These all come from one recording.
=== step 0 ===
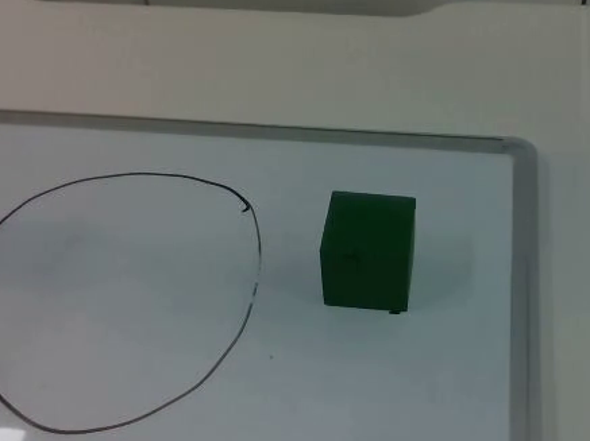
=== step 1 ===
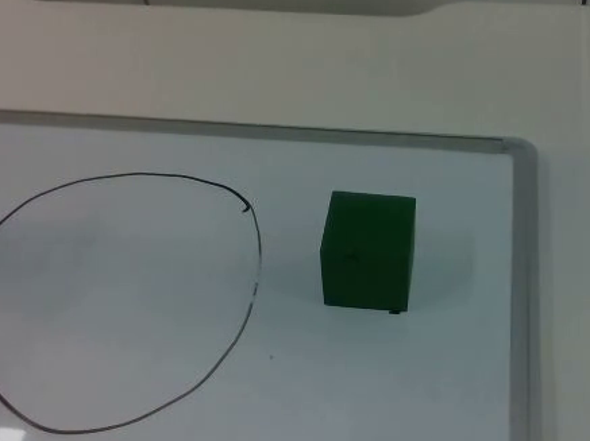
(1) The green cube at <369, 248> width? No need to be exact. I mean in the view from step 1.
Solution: 5 centimeters.
